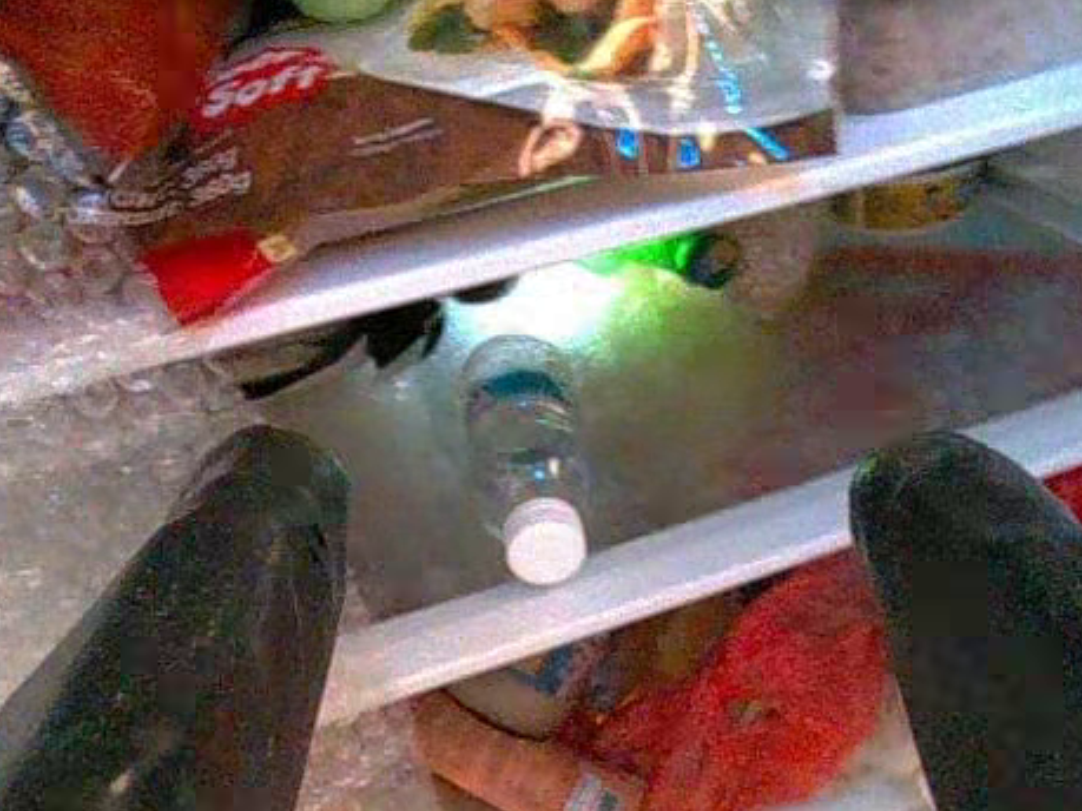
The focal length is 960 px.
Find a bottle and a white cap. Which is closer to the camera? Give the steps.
Bottle: pixel (517, 378), depth ~ 43.8 cm
White cap: pixel (543, 531), depth ~ 36.5 cm
Compare the depths: 36.5 < 43.8
Answer: white cap
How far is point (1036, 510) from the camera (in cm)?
7.9
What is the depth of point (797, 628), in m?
0.48
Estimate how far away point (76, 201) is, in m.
0.23
